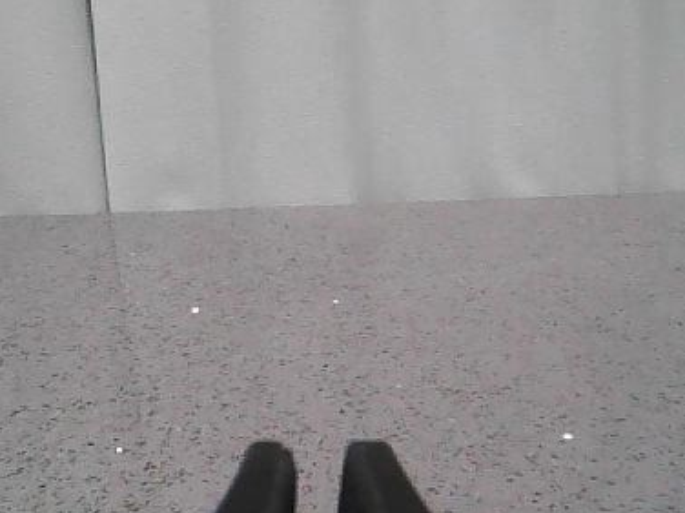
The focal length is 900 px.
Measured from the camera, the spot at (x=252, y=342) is 41 centimetres away.
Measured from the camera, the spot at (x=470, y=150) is 63 centimetres away.
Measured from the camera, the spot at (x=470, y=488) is 30 centimetres away.
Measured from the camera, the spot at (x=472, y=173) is 64 centimetres away.
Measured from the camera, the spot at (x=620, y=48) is 61 centimetres away.
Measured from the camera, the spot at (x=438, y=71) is 62 centimetres away.
